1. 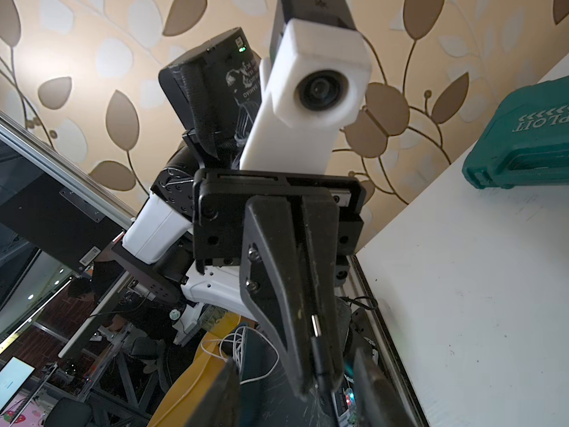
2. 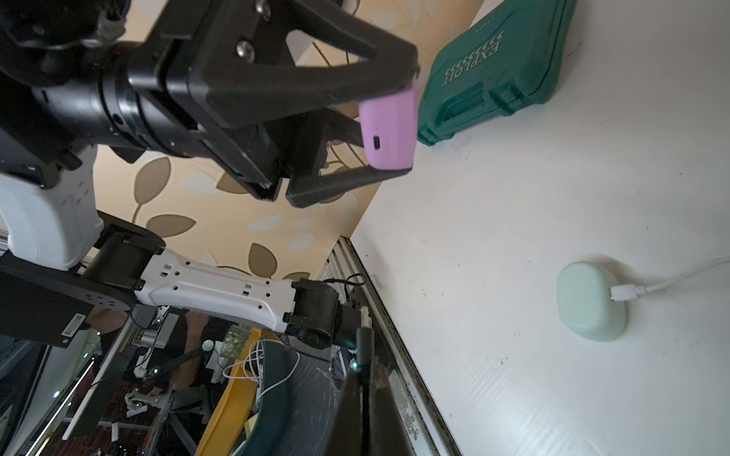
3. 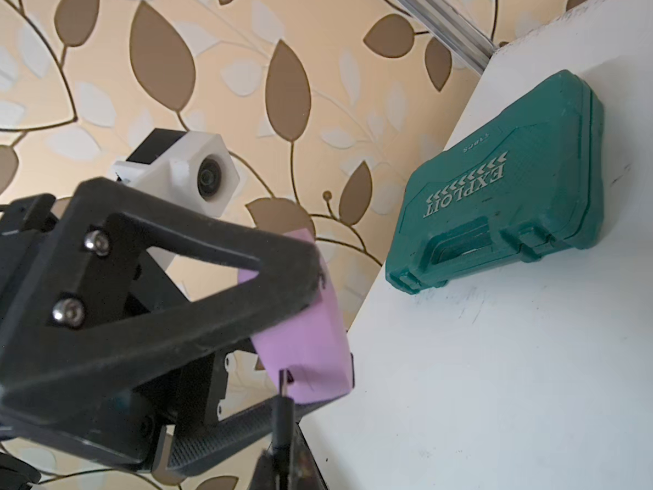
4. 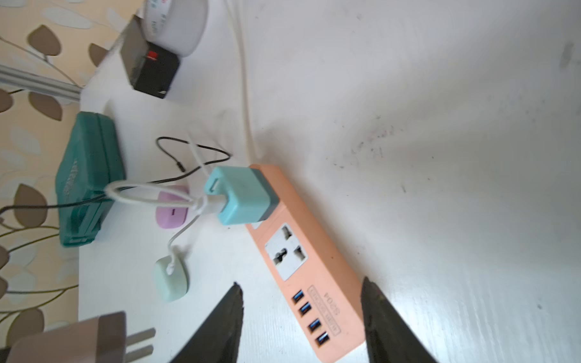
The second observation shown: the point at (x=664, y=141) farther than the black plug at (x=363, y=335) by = 14 centimetres
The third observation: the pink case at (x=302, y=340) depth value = 11 centimetres
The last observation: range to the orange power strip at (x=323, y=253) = 17 centimetres
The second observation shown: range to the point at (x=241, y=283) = 40 centimetres
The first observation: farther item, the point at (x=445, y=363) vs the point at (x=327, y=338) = The point at (x=445, y=363)
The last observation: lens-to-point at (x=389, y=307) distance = 8 centimetres
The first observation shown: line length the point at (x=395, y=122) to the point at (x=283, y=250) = 63 centimetres
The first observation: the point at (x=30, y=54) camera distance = 59 centimetres
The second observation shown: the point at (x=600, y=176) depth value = 27 centimetres
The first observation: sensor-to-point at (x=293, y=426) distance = 52 centimetres
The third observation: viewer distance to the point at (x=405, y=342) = 50 centimetres
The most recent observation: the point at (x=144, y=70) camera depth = 33 centimetres
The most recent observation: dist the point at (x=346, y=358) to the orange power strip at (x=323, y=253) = 9 centimetres
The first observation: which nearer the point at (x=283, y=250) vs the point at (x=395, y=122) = The point at (x=283, y=250)
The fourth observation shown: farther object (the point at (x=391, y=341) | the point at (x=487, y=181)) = The point at (x=487, y=181)
